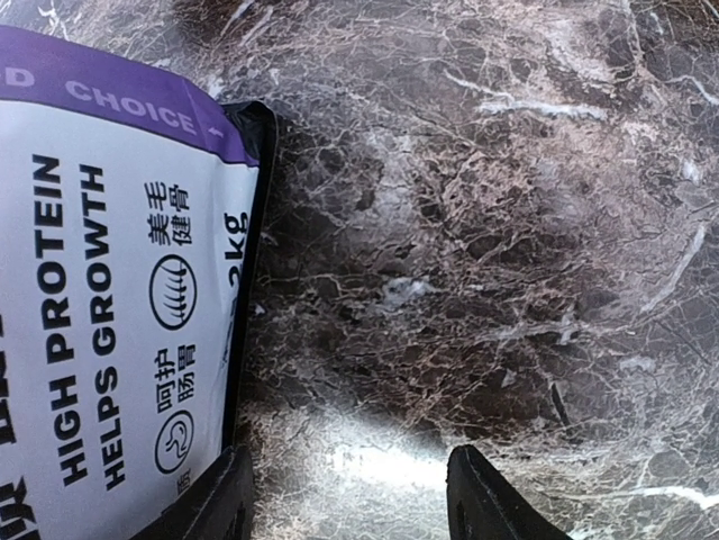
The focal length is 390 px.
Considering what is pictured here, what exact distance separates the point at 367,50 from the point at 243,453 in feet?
0.472

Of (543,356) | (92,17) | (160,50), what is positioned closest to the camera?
(543,356)

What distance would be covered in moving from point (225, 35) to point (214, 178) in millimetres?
103

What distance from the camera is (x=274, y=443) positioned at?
0.467 ft

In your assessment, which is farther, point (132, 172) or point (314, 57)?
point (314, 57)

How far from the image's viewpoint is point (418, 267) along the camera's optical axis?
0.418 feet

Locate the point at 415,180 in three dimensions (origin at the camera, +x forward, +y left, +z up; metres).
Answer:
(0.128, -0.022, 0.031)

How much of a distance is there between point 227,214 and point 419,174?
65 mm

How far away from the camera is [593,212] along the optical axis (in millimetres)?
110

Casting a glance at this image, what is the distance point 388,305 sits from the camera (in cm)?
13.0

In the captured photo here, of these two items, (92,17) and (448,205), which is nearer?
(448,205)

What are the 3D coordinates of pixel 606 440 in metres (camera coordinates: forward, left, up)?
(0.107, -0.091, -0.060)

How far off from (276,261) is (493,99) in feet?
0.323

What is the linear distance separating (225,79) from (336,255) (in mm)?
95

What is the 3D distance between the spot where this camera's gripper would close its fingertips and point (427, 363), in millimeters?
46

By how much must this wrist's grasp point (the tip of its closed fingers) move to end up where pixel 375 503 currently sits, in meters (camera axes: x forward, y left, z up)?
(0.037, -0.010, -0.038)

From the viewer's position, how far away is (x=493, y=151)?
0.120 metres

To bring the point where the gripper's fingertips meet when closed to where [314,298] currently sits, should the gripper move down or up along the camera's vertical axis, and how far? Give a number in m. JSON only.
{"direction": "up", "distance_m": 0.042}

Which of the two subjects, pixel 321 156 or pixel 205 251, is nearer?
pixel 205 251

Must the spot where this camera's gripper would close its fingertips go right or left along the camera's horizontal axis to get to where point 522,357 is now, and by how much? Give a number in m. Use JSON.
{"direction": "right", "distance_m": 0.057}

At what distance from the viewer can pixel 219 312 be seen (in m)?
0.102

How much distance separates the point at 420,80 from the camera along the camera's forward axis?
0.127 metres

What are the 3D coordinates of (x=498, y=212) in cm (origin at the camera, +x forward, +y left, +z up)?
(12.0, -4.9, 1.9)

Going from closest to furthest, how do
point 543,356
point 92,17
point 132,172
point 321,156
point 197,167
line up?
point 132,172
point 197,167
point 543,356
point 321,156
point 92,17

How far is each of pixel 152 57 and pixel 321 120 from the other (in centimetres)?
11.4

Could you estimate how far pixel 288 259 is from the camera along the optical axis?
0.141 m

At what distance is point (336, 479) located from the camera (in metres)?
0.135
